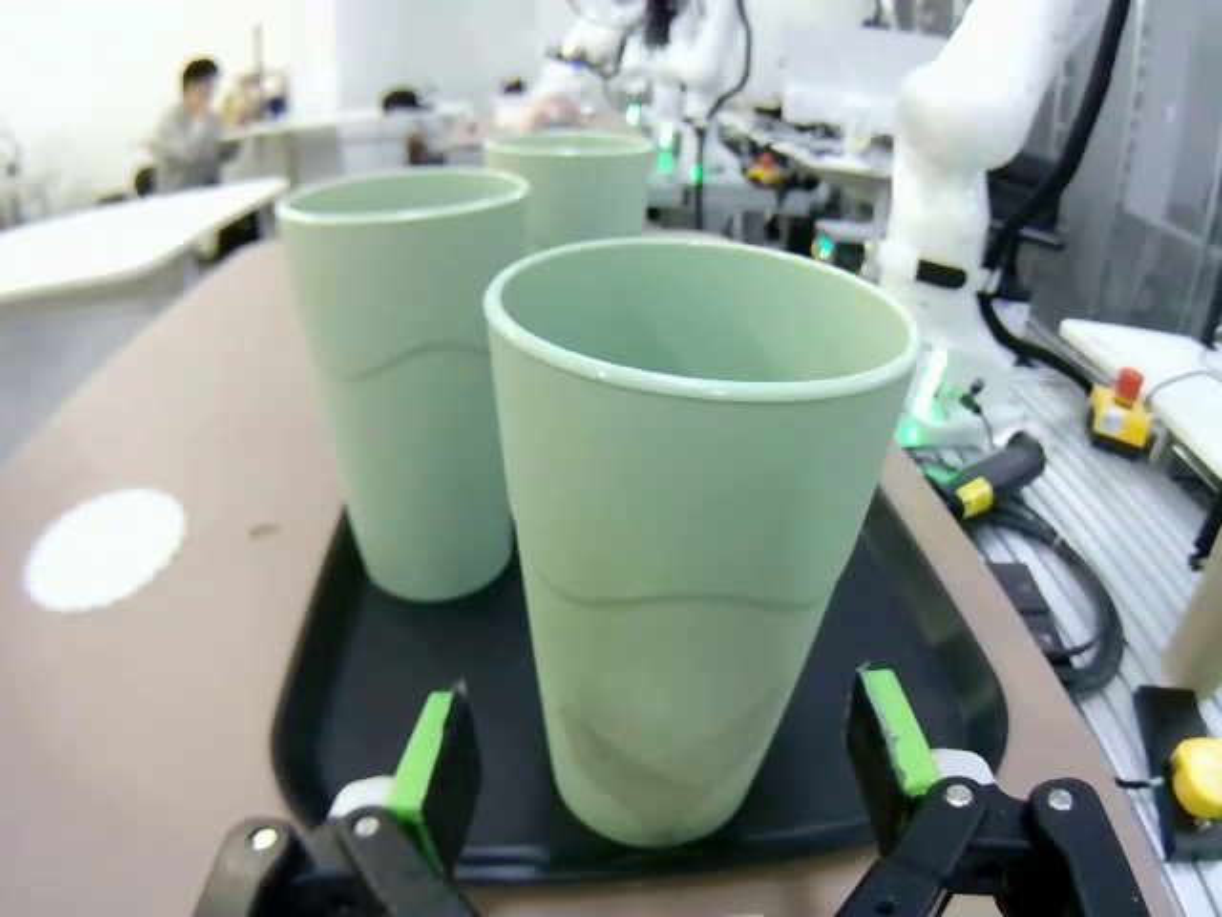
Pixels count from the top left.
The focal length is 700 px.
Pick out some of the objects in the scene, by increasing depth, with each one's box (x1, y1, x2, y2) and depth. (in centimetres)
1. green plastic cup: [485, 237, 918, 846]; 10.4 cm
2. green plastic cup: [277, 168, 527, 602]; 19.5 cm
3. black tray: [273, 497, 1008, 885]; 24.6 cm
4. white round coaster: [23, 489, 185, 613]; 29.3 cm
5. green plastic cup: [485, 130, 655, 250]; 31.1 cm
6. red emergency stop button: [1115, 367, 1144, 407]; 68.2 cm
7. white table: [1060, 319, 1222, 478]; 68.3 cm
8. white table: [0, 178, 288, 315]; 86.7 cm
9. white table: [718, 113, 892, 203]; 199.9 cm
10. white table: [225, 101, 474, 183]; 264.8 cm

